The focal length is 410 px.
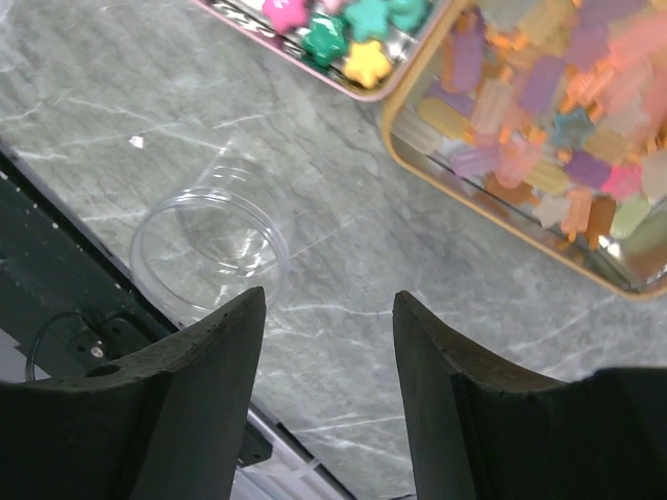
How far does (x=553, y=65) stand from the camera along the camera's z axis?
0.202 meters

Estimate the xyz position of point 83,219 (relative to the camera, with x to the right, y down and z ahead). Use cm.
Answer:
(-17.5, -1.9, 27.5)

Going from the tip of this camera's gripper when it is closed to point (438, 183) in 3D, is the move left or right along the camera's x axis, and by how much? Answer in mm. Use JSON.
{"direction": "right", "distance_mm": 51}

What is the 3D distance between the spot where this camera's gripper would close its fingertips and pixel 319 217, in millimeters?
125

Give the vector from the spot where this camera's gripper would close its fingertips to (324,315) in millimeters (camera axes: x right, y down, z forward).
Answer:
(-7, 32, 161)

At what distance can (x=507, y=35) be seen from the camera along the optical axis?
0.197 meters

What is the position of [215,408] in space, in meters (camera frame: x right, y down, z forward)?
(-0.029, 0.037, 0.093)

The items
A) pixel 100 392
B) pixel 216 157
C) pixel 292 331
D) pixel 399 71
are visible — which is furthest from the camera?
pixel 292 331

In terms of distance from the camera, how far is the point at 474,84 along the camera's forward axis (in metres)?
0.208

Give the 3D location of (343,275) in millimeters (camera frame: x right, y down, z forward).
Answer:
(1, 20, 291)

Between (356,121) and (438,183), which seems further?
(356,121)

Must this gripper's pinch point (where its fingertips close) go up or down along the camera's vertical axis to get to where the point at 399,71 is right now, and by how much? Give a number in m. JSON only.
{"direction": "up", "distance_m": 0.094}

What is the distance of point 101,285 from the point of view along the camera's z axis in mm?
301

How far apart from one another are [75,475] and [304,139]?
0.698ft

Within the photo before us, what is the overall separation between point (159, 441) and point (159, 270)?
251mm

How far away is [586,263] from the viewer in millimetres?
248

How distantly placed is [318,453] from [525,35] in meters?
0.385

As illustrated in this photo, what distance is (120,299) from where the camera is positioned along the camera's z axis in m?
0.307

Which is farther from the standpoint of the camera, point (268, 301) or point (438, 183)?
point (268, 301)

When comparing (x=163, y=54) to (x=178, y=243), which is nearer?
(x=163, y=54)

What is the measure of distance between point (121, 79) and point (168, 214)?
8.4 cm

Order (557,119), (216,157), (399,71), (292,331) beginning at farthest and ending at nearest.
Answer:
(292,331)
(216,157)
(557,119)
(399,71)

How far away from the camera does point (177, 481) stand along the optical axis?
7.7cm

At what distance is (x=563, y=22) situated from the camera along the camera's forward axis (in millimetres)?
192

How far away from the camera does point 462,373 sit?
75mm

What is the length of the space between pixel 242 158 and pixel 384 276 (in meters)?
0.124

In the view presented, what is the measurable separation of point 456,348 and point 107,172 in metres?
0.250
